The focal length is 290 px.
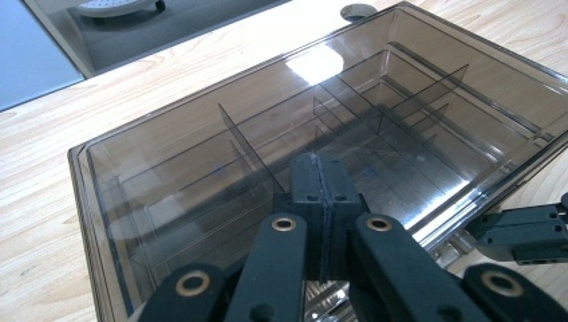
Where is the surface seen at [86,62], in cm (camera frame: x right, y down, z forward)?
(-81.2, -40.5, 118.7)

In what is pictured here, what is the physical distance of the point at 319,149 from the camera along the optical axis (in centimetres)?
24.8

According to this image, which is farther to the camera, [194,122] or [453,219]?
[194,122]

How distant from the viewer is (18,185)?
10.16 inches

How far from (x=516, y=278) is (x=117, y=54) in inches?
62.43

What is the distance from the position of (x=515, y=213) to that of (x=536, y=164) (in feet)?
0.154

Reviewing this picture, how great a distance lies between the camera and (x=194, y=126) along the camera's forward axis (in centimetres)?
17.2

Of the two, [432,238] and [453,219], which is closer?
[432,238]

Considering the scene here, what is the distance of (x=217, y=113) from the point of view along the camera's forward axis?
0.175 meters

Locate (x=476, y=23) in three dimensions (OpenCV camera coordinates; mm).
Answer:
(239, -170, 356)

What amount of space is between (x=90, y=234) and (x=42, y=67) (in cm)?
128.0

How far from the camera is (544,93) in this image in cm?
15.0

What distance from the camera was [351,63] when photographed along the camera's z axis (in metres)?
0.213

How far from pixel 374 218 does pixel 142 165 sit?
14.3cm

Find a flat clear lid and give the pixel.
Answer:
(322, 126)

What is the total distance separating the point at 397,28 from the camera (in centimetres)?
20.9

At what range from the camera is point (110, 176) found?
0.153 meters
